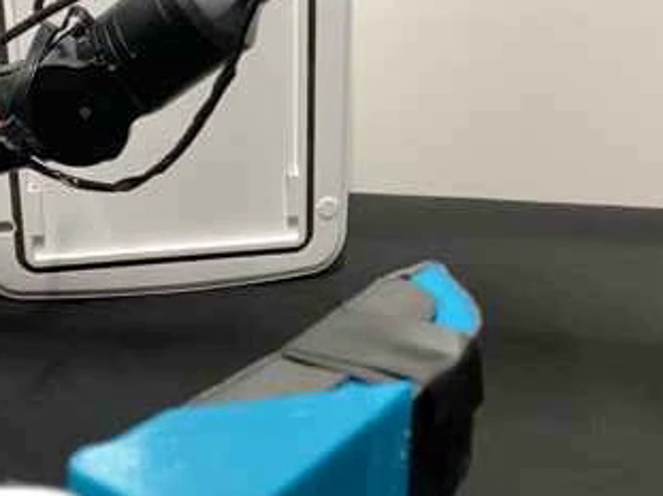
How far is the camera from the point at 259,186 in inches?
26.56

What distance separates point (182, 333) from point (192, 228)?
0.090 m

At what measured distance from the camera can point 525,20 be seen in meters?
0.799

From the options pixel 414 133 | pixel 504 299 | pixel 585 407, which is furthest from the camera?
pixel 414 133

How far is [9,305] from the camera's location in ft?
2.142

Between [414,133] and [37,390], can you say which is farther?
[414,133]

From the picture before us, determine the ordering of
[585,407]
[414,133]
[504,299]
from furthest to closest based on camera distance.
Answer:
[414,133]
[504,299]
[585,407]

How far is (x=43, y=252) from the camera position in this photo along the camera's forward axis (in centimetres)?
64.2

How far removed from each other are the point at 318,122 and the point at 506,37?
229 millimetres

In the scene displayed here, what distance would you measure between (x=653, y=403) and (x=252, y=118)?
1.023 feet

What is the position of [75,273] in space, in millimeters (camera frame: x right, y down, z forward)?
(-176, 17, 650)

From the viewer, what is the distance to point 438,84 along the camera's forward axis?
2.706 feet

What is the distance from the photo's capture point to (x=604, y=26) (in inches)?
31.34

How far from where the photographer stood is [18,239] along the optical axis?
0.633 metres

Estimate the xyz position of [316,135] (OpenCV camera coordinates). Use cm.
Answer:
(-1.1, -8.0, 66.8)

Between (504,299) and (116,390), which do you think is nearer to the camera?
(116,390)

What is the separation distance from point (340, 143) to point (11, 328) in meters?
0.256

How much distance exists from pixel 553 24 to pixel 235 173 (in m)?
0.316

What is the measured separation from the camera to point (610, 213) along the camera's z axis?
2.772ft

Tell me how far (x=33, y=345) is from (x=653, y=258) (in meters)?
0.461

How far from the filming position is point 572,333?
24.48 inches

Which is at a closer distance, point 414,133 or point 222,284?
point 222,284

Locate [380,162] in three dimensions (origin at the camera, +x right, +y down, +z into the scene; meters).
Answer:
(0.044, -0.077, 0.856)
